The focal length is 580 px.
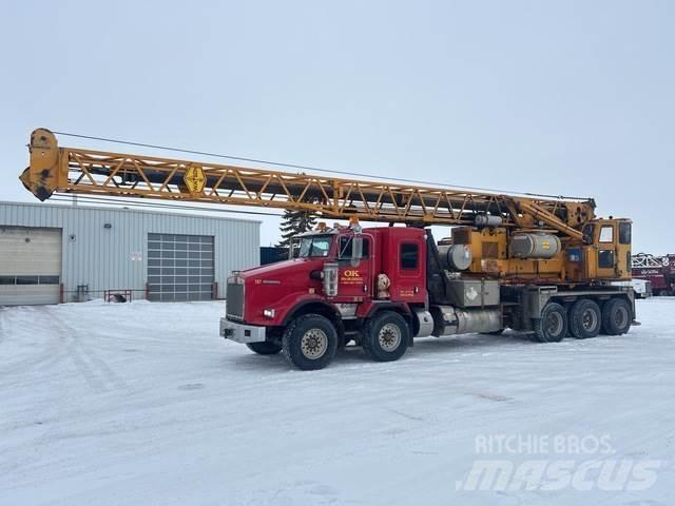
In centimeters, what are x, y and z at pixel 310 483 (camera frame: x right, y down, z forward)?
(-24, 210, 526)

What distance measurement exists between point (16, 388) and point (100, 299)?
20316 millimetres

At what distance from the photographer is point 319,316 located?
11.5m

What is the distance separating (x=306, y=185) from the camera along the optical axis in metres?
13.5

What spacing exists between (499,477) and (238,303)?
23.6ft

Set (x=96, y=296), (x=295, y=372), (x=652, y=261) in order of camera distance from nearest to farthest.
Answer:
(x=295, y=372) → (x=96, y=296) → (x=652, y=261)

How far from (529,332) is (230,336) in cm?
816

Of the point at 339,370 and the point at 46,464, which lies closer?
the point at 46,464

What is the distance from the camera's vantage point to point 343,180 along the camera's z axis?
1380 cm

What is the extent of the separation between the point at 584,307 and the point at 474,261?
370cm

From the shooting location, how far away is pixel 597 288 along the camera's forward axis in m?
17.2

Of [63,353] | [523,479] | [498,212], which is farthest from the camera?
[498,212]

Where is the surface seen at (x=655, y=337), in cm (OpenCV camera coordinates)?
(898, 240, 1631)

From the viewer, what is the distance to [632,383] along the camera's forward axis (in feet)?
31.8

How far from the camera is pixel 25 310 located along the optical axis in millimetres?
25281

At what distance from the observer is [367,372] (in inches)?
433

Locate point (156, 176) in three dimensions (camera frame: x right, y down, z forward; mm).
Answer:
(-3714, -1570, 11867)

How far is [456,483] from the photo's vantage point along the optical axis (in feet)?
17.2

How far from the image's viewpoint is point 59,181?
1085cm

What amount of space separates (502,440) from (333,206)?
8.07m

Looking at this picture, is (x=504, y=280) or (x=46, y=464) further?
(x=504, y=280)

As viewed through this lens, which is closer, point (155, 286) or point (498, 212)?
point (498, 212)

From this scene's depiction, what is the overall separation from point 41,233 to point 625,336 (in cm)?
2571
